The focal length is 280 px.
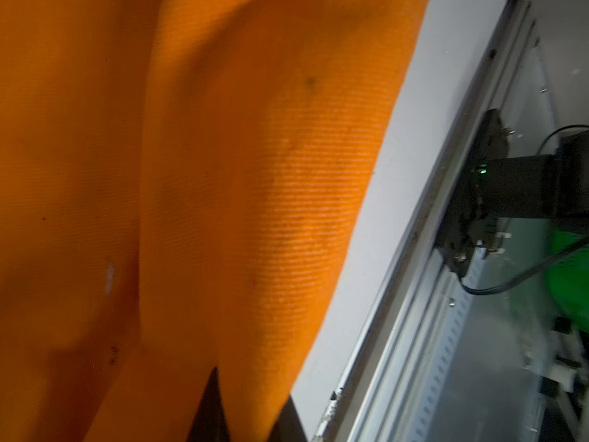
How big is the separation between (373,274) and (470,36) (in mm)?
297

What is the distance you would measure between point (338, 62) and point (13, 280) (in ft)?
0.396

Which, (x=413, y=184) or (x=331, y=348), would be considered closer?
(x=331, y=348)

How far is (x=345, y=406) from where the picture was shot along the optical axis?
0.247 metres

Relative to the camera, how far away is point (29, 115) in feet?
0.271

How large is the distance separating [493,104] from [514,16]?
0.495 ft

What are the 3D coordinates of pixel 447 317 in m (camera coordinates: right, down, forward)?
(0.167, 0.101, 0.342)

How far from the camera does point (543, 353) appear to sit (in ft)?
2.000

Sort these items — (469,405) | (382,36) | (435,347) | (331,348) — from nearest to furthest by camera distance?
(382,36) < (331,348) < (435,347) < (469,405)

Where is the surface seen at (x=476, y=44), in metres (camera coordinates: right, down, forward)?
(0.213, -0.198, 0.370)

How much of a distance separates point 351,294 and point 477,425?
1.087ft

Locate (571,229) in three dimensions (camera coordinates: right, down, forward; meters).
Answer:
(0.239, 0.007, 0.285)

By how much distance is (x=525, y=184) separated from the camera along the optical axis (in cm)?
31.6

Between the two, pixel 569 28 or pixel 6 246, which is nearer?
pixel 6 246

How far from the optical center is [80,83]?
0.090 metres

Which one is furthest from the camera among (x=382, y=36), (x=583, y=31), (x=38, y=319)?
(x=583, y=31)

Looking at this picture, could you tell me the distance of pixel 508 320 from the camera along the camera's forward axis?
0.475 metres

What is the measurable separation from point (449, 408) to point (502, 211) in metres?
0.220

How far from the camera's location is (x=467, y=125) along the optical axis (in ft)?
1.172

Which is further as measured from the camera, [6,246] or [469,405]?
[469,405]

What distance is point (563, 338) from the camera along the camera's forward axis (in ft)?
2.207

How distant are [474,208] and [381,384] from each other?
21.1cm

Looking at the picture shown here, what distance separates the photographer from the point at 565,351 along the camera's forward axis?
27.30 inches
